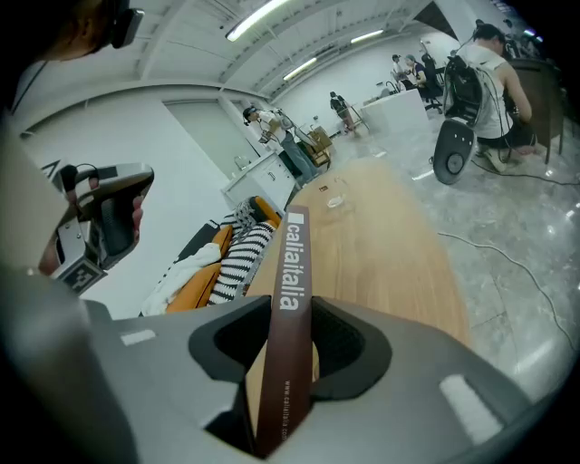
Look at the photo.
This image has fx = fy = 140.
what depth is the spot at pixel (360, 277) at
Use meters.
About 0.23 meters.
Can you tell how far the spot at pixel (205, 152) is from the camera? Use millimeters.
About 1570 millimeters.
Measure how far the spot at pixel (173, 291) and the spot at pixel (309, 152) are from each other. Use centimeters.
About 280 centimeters.
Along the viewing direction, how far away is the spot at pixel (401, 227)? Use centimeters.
About 24 centimeters.
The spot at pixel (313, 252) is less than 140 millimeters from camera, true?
No.
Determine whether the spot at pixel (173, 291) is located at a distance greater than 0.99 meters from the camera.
No.
